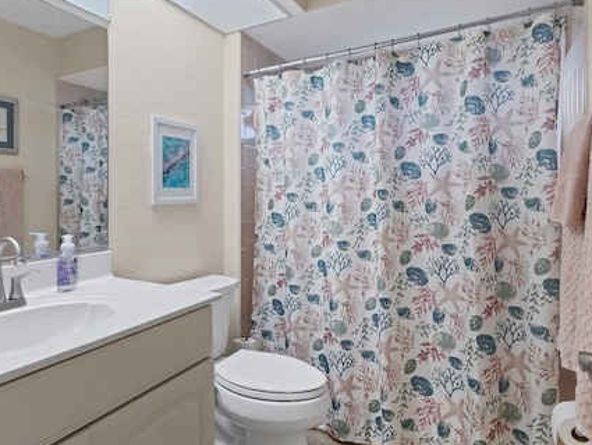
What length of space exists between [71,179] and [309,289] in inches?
48.8

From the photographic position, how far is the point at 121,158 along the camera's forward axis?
1.54 meters

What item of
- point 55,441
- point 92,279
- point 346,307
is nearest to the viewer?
point 55,441

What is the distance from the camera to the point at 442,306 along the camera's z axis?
70.5 inches

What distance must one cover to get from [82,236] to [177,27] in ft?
3.51

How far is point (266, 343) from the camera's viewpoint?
2.18 meters

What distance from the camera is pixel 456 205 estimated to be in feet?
5.71

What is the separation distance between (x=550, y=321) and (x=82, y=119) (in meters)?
1.91

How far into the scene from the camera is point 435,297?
1.80m

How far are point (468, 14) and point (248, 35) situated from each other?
111cm

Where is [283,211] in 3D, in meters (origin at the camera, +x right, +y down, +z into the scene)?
(-0.08, -0.06, 2.11)

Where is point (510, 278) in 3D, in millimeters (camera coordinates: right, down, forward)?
(845, 216, 1715)

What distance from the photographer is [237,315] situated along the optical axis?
219cm

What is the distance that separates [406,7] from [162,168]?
1379 mm

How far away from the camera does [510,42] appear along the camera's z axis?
5.35ft

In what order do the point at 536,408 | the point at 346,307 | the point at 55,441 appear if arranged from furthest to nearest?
1. the point at 346,307
2. the point at 536,408
3. the point at 55,441

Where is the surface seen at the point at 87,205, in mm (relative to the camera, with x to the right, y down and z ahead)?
(-791, -64, 1420)

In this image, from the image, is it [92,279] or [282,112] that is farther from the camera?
[282,112]

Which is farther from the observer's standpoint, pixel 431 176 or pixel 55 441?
pixel 431 176

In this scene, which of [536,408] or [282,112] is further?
[282,112]

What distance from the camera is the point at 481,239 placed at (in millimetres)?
1695

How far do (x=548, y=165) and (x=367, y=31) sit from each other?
114 centimetres

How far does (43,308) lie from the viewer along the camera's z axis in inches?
41.9
